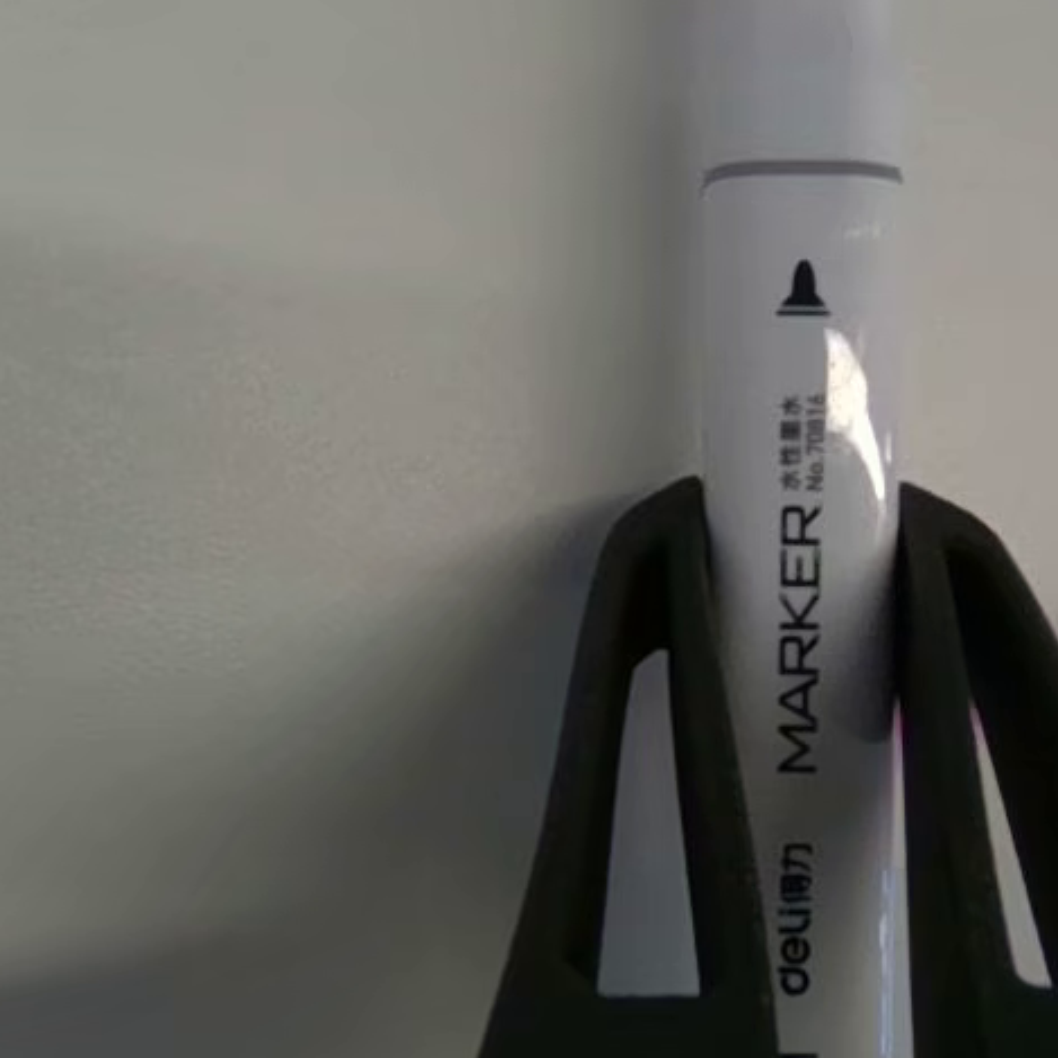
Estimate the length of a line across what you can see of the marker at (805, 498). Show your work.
Actual size ≈ 1.5 cm
Edges: (707, 498), (897, 498)
Size in pixels = 897 − 707 = 190 px
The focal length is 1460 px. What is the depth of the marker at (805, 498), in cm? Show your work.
Distance from the camera = focal length × actual size / size in pixels = 1460 × 1.5 / 190 = 11.5 cm
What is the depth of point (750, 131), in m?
0.115
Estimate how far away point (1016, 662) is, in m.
0.107
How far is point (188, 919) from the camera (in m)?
0.115
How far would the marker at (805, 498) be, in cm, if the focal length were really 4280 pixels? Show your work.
Distance from the camera = focal length × actual size / size in pixels = 4280 × 1.5 / 190 = 33.8 cm
